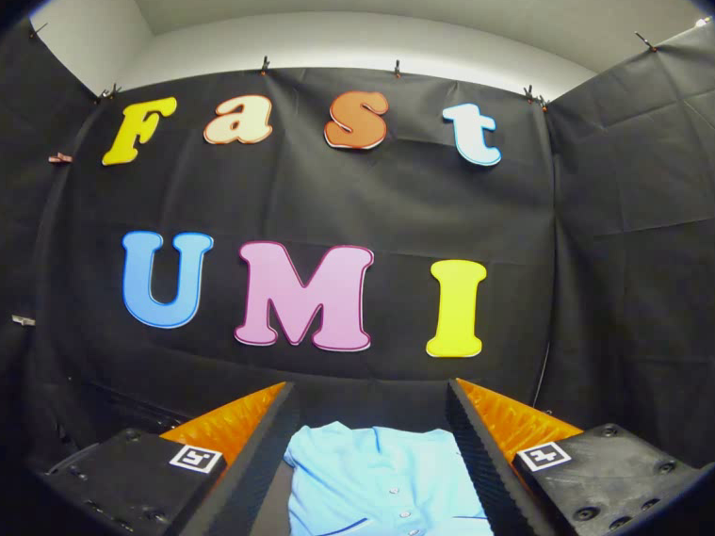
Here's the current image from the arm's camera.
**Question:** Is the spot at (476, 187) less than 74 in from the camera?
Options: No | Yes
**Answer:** Yes

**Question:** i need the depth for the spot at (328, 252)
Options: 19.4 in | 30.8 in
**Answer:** 30.8 in

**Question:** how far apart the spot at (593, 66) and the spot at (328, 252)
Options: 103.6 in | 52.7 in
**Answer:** 103.6 in

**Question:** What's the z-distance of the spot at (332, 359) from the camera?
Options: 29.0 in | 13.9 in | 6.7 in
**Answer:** 29.0 in

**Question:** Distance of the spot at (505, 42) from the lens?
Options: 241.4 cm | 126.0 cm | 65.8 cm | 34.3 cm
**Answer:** 126.0 cm

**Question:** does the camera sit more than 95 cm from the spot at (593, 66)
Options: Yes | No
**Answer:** Yes

